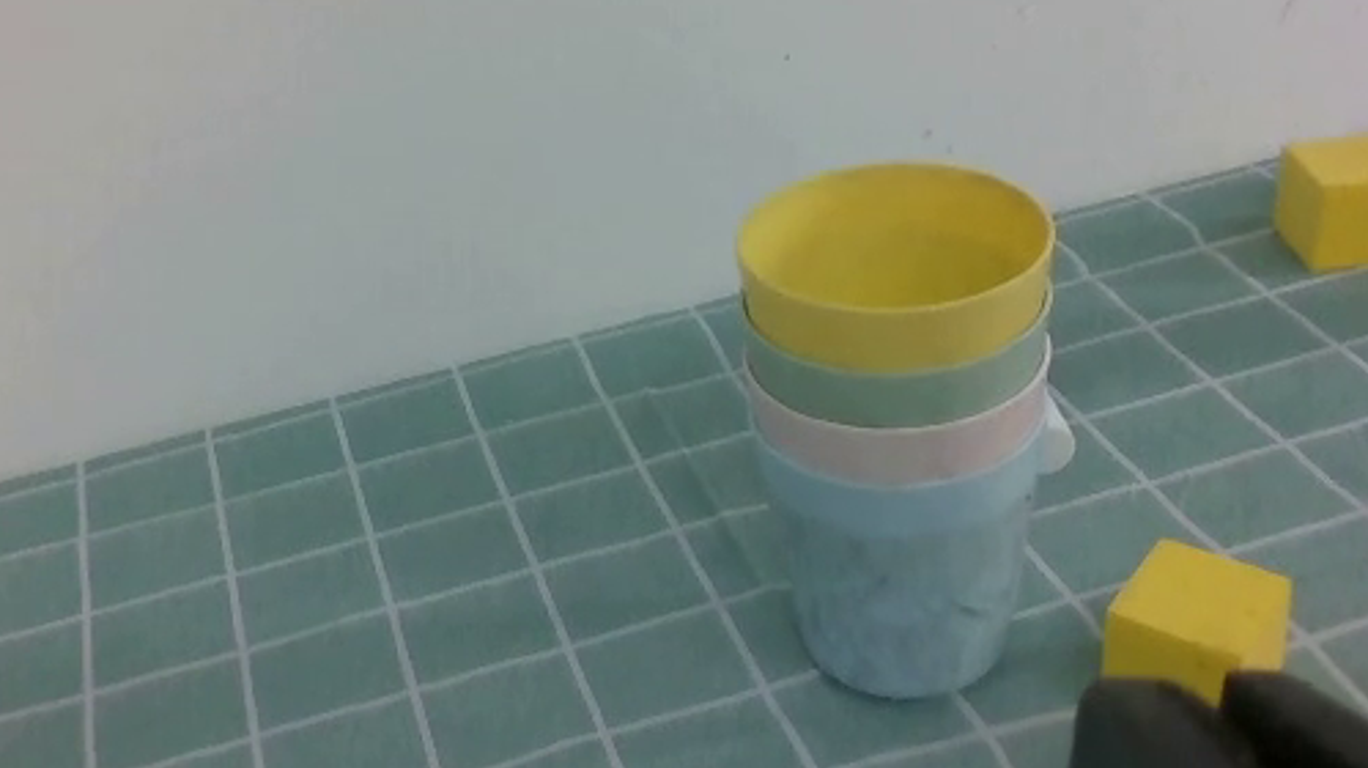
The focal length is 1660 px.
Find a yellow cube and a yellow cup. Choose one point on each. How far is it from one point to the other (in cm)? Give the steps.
Yellow cube: pixel (1199, 615), depth ≈ 43.6 cm
Yellow cup: pixel (875, 267), depth ≈ 46.3 cm
Difference in the image plane ≈ 12.1 cm
Depth difference = 46.3 - 43.6 = 2.7 cm
Straight-line distance = √(difference in the image plane² + depth difference²) = √(12.1² + 2.7²) = 12.4 cm
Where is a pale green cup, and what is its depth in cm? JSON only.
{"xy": [936, 396], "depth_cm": 40.6}
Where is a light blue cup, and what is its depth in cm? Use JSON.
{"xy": [906, 574], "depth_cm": 43.9}
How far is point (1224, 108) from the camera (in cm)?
69.2
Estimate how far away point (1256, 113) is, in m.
0.70
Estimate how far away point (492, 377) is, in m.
0.65
